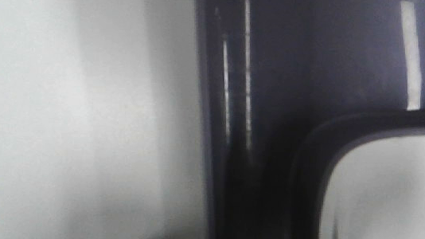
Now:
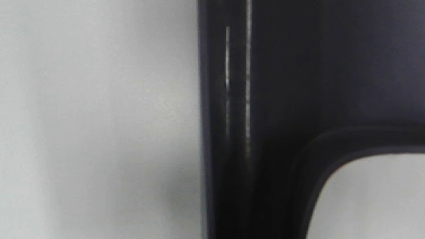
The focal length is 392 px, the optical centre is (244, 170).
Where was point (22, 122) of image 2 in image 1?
out of view
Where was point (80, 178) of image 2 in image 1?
out of view
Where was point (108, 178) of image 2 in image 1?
out of view
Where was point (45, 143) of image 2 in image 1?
out of view
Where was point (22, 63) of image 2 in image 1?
out of view
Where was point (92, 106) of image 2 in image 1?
out of view
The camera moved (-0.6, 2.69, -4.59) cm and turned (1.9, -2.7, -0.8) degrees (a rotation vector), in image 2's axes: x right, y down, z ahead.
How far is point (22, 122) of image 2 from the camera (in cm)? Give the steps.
In image 1: out of view, so can't triangulate
Depth by eye ≈ 15.1 cm
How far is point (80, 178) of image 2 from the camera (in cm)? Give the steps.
In image 1: out of view, so can't triangulate
Depth by eye ≈ 15.8 cm
